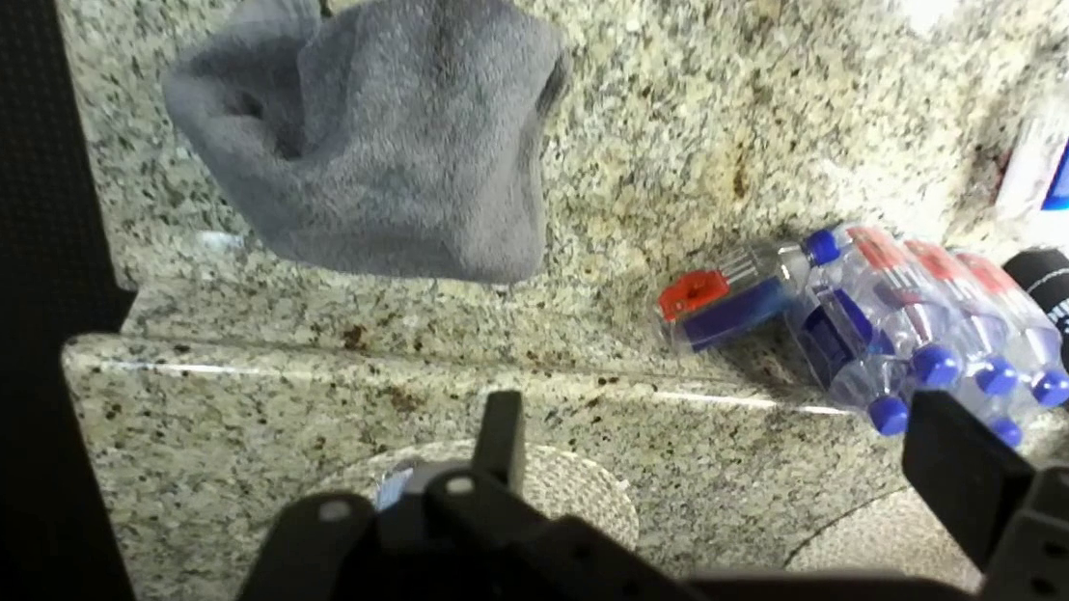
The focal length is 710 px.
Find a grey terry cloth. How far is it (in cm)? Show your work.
Position in the image: (357, 117)
Edge pixels: (172, 120), (539, 144)
Size in pixels = sqrt((539 - 172)**2 + (144 - 120)**2) = 368 px
Real size ~ 23.0 cm
Distance = focal length * real size / size in pixels = 710 * 23.0 / 368 = 44.4 cm
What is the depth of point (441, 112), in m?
0.426
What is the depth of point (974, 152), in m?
0.652
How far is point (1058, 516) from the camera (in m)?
0.107
